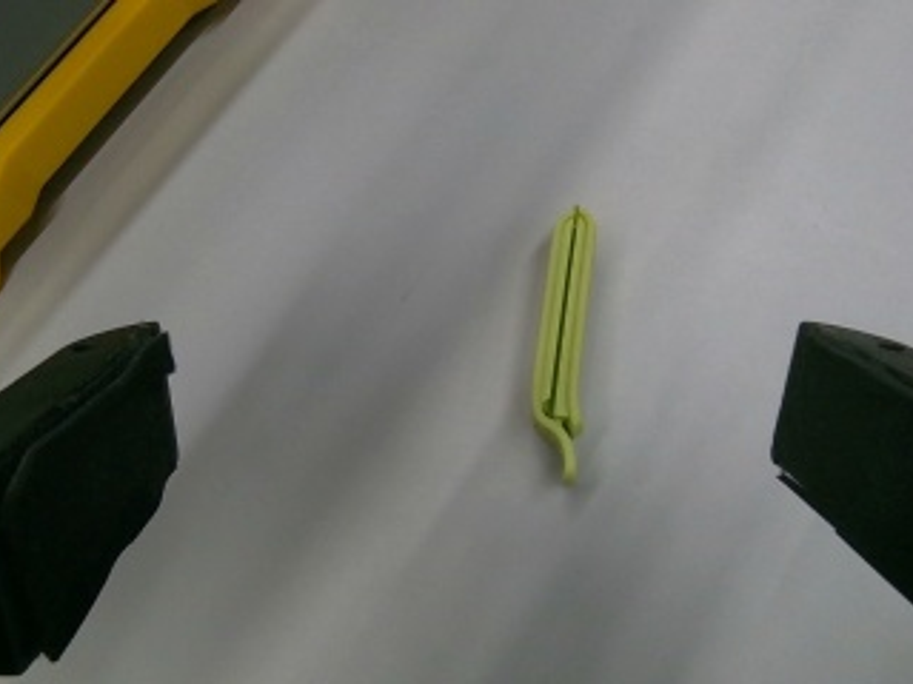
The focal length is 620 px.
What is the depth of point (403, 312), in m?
0.17
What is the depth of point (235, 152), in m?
0.20
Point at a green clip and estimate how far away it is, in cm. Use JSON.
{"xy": [566, 340], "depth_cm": 14.6}
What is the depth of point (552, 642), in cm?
13.3
